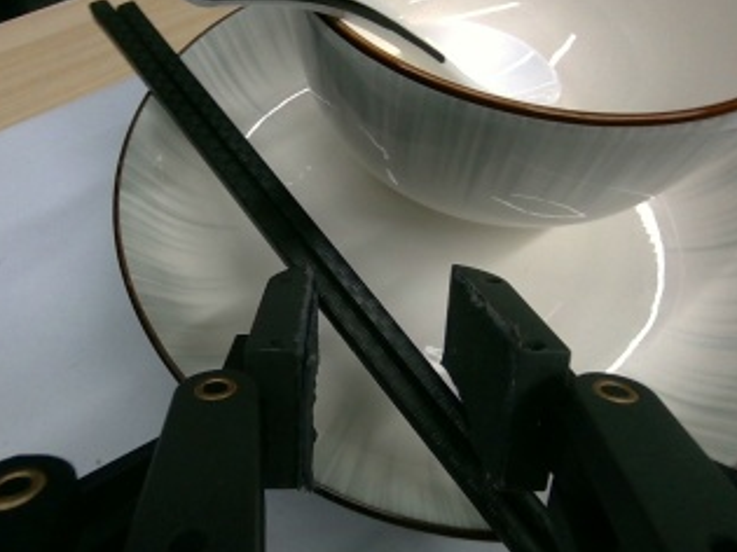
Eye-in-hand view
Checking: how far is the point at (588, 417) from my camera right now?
~63 mm
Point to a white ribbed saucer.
(195, 265)
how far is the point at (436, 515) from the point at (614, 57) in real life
~132 mm
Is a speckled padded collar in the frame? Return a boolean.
False
